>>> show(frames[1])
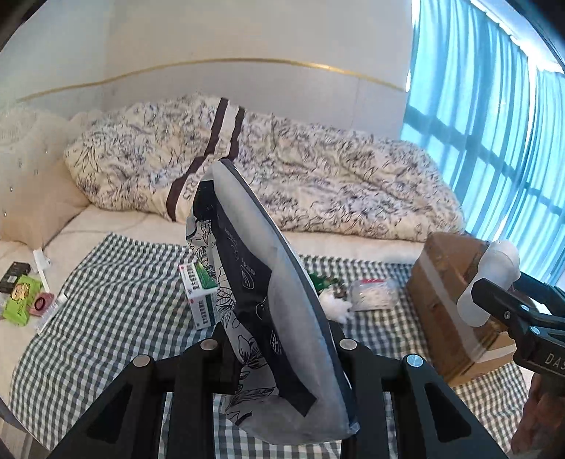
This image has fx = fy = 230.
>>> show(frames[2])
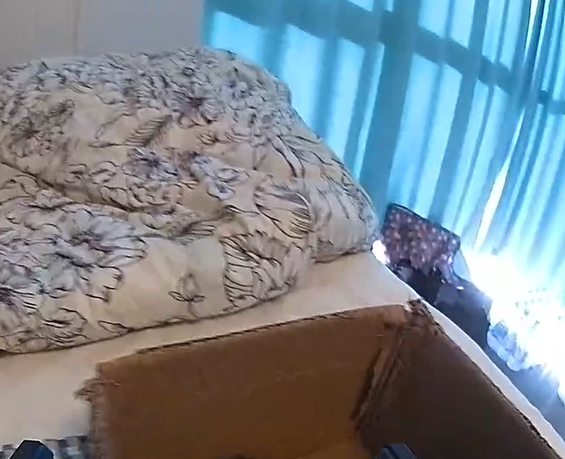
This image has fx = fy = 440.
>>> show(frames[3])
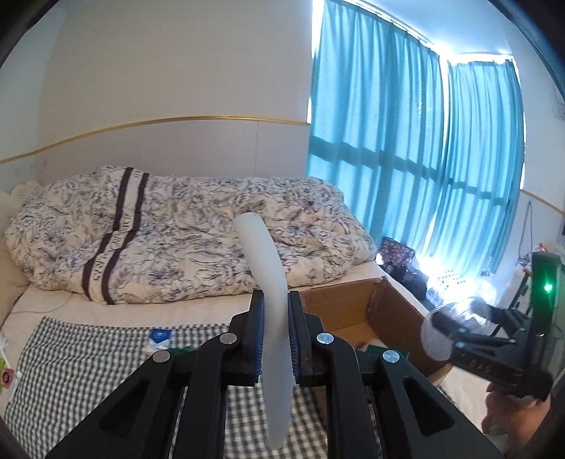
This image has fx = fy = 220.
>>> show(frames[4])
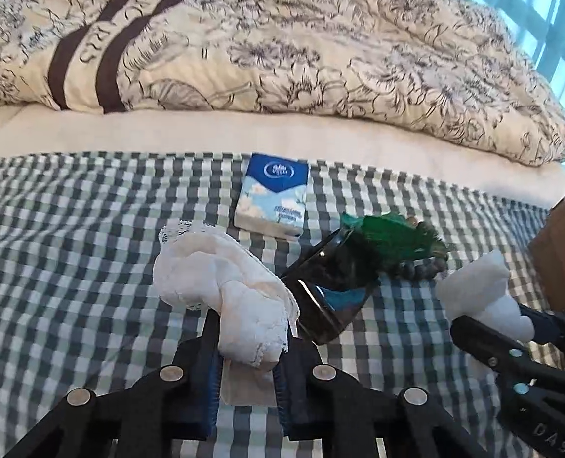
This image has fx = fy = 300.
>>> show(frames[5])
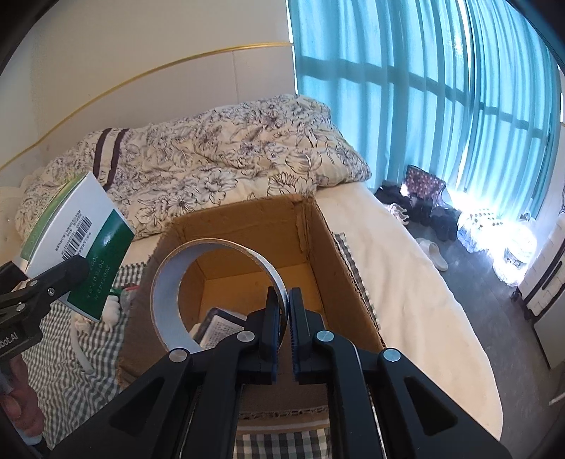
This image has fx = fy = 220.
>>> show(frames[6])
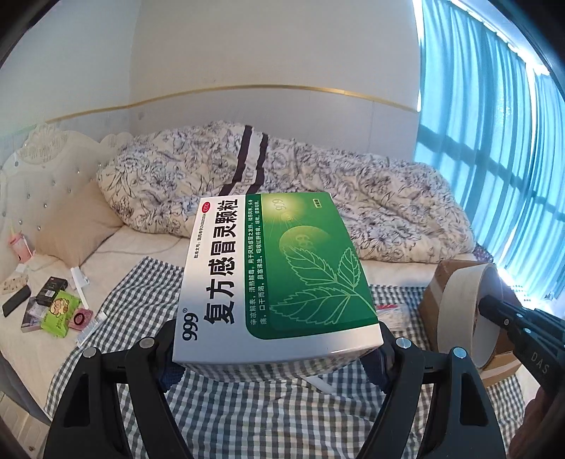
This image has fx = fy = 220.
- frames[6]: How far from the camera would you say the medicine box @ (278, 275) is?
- 8.2 centimeters.
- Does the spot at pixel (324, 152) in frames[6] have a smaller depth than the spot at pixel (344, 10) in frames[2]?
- Yes.
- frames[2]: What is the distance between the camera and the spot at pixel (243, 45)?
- 127.5 centimeters.
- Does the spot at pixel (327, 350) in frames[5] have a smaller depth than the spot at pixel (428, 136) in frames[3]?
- Yes.
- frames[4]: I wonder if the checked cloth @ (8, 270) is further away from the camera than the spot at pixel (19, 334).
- Yes.
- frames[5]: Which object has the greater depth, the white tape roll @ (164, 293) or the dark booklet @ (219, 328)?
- The dark booklet.
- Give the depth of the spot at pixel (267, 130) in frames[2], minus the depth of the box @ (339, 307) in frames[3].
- 19.7 centimeters.
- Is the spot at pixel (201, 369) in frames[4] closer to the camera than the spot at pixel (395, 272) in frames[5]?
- Yes.
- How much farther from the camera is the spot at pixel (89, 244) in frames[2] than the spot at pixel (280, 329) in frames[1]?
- 37.8 centimeters.
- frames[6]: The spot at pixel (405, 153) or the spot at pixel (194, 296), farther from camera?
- The spot at pixel (405, 153).
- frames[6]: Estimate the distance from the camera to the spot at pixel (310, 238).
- 9.5 centimeters.
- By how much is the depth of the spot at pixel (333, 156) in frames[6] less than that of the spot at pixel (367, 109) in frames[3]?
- 39.7 centimeters.
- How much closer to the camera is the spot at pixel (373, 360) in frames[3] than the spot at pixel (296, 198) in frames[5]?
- 24.6 centimeters.
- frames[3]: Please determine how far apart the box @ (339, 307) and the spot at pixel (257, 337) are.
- 42.8 centimeters.
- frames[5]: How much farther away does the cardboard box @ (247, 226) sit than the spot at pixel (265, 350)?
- 26.4 centimeters.
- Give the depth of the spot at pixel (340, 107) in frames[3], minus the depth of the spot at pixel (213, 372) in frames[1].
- 121.2 centimeters.
